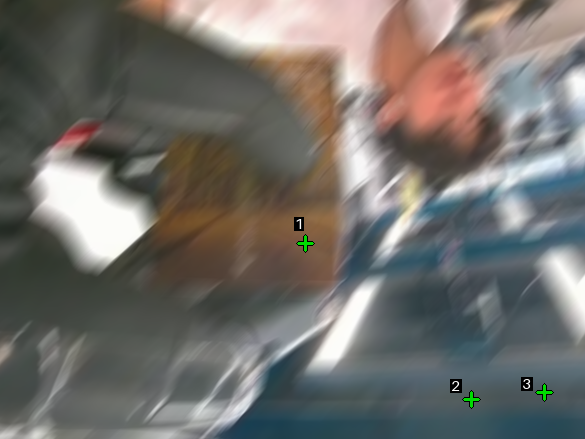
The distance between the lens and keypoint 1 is 0.12 m.
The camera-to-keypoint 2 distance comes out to 1.85 m.
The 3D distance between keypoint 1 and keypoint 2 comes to 2.12 m.
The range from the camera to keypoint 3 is 1.70 m.
